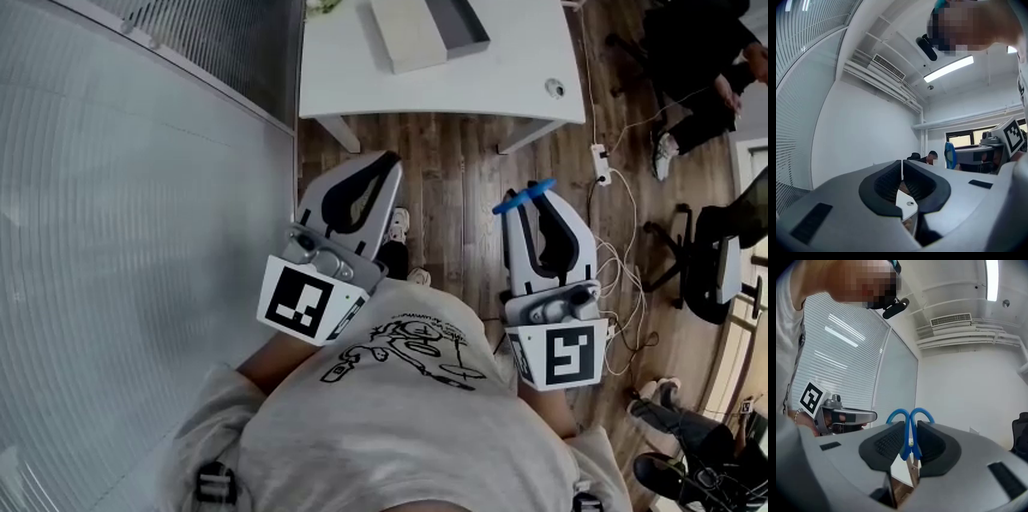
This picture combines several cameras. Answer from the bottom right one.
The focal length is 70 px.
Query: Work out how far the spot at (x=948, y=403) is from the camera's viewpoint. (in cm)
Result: 143.2 centimetres
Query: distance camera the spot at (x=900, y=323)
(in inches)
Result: 46.1 inches
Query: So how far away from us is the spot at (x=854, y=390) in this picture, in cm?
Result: 66.6 centimetres
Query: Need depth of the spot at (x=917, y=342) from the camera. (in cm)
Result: 165.6 centimetres
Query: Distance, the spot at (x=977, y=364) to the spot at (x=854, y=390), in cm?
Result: 230.9 centimetres
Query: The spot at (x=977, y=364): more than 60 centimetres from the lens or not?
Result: Yes
